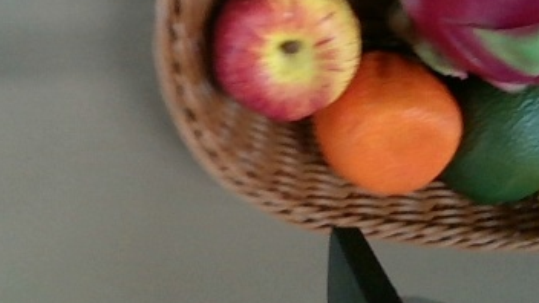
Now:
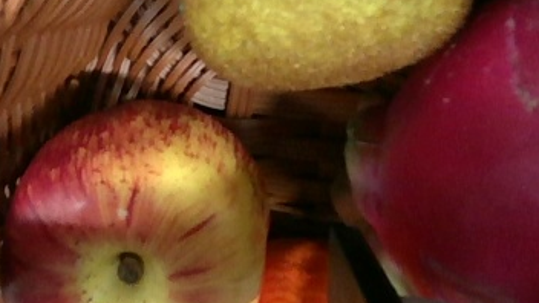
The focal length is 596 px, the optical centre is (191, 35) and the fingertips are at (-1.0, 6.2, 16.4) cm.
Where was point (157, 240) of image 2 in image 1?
[306, 27]
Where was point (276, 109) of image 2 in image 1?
out of view
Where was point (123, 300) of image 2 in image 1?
[289, 63]
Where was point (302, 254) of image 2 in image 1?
[374, 54]
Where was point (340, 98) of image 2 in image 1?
out of view
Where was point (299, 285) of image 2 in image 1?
[375, 66]
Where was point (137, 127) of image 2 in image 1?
out of view
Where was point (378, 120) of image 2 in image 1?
out of view
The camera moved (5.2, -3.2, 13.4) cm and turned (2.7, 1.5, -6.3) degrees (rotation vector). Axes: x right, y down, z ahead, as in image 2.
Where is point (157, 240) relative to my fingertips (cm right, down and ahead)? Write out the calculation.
Same point in image 1: (306, 27)
Lens distortion: small
Without the rotation = (306, 27) rotated by (-2.7, -1.5, 6.3) degrees = (289, 67)
Parallax in y = 67 - 240 = -173 px
Pixels from centre = 67 - 35 = 32 px
Depth = (focal length * move down - pixels from centre * move ahead) / parallax = (596 * (-3.2) - 32 * 13.4) / (-173) = (-1907.2 - 428.8) / (-173) = -2336 / (-173) = 13.5 cm
Right of the camera = (x - centre x) * depth / focal length = (157 - 191) * 13.5 / 596 = -0.8 cm
Down from the camera = (y - centre y) * depth / focal length = (240 - 35) * 13.5 / 596 = 4.6 cm
Offset = (right, down, depth) - fingertips = (-0.8, 4.6, 13.5) - (-1.0, 6.2, 16.4) = (0.2, -1.6, -2.9) cm
If I closed now, would that point be between the fingertips? maybe
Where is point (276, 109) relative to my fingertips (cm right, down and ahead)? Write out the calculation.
Same point in image 1: out of view, so can't triangulate
Depth by eye ~ 19.1 cm
Right of the camera = (x - centre x) * depth / focal length = (276 - 191) * 19.1 / 596 = 2.7 cm
Down from the camera = (y - centre y) * depth / focal length = (109 - 35) * 19.1 / 596 = 2.4 cm
Offset = (right, down, depth) - fingertips = (2.7, 2.4, 19.1) - (-1.0, 6.2, 16.4) = (3.7, -3.8, 2.7) cm
If I closed now, would that point be between the fingertips? no
